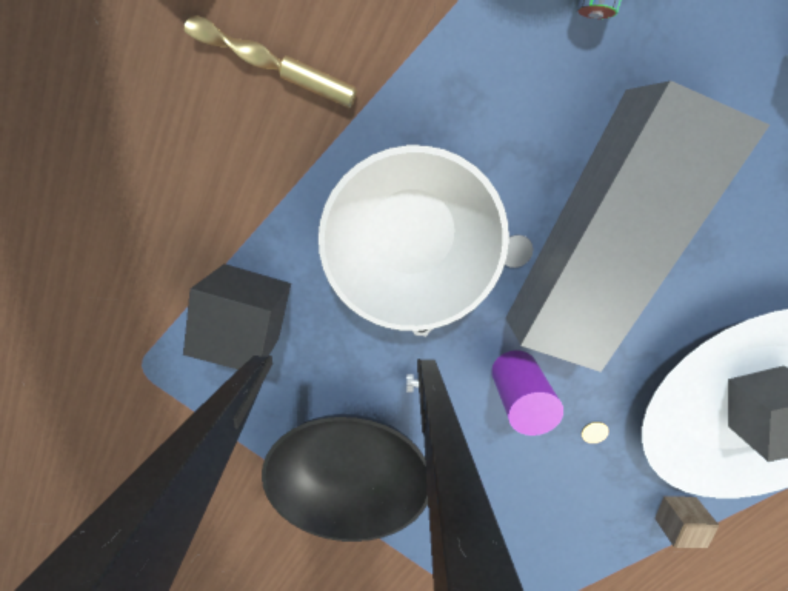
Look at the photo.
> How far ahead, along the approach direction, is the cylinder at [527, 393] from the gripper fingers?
0.043m
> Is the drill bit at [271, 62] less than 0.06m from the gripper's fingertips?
no
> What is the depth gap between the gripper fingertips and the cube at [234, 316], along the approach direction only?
0.045m
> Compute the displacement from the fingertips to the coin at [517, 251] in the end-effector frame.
right: 0.095m / up: 0.023m / forward: 0.086m
